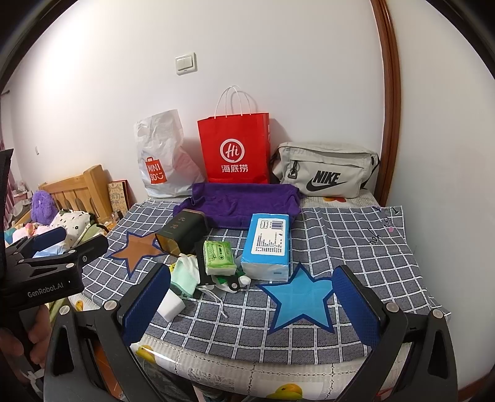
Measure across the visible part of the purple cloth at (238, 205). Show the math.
Physical size ≈ 36.1 cm
Opposite edges: (179, 205), (299, 207)
Apparent size = √((299 − 179)² + (207 − 205)²) = 120 px
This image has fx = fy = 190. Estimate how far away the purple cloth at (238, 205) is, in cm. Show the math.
Distance = focal length × physical size ÷ apparent size = 190 × 36.1 ÷ 120 = 57.2 cm
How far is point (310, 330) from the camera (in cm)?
25.9
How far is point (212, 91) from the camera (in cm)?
62.2
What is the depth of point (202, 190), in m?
0.668
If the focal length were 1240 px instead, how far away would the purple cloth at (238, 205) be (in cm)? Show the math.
Distance = focal length × physical size ÷ apparent size = 1240 × 36.1 ÷ 120 = 373.0 cm
